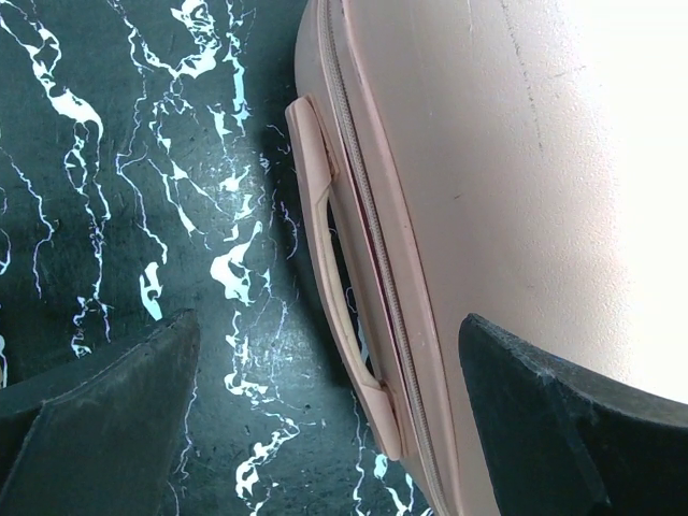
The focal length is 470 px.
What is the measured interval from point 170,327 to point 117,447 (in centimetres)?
3.6

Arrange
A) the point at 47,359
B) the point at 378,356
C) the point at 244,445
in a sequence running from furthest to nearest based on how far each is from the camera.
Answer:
the point at 244,445 → the point at 47,359 → the point at 378,356

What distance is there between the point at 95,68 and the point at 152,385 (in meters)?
0.25

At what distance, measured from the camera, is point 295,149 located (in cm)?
25.7

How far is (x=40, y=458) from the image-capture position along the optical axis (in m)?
0.07

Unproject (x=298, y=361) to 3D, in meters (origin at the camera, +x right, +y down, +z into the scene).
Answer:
(-0.033, 0.076, 0.338)

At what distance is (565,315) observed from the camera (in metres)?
0.16

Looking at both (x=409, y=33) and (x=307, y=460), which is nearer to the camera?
(x=409, y=33)

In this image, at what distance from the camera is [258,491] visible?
338 millimetres

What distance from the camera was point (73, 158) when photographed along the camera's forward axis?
27.9 cm

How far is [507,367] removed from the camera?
10.7cm

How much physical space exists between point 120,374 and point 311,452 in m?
0.28

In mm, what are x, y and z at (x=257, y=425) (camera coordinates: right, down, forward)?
(-62, 121, 333)

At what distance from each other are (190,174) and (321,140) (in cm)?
10.6

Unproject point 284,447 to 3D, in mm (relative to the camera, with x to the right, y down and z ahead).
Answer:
(-44, 140, 341)

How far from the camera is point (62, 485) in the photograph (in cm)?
7.4

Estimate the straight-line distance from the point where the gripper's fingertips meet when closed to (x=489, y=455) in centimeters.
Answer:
6.1

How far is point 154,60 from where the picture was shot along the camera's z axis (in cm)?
28.9

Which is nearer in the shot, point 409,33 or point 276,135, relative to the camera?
point 409,33

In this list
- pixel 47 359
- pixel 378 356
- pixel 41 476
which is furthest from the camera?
pixel 47 359

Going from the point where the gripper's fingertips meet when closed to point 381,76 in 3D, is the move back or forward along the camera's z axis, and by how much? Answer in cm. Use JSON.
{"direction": "forward", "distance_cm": 3.7}

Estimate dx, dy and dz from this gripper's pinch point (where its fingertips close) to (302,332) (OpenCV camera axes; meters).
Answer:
(-0.025, 0.035, 0.188)

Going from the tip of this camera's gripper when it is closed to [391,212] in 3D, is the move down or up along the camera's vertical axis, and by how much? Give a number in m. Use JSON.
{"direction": "up", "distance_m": 0.039}

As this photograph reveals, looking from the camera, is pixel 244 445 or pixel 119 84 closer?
pixel 119 84

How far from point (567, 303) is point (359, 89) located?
0.378 ft

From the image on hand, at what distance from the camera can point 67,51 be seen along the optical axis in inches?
10.74
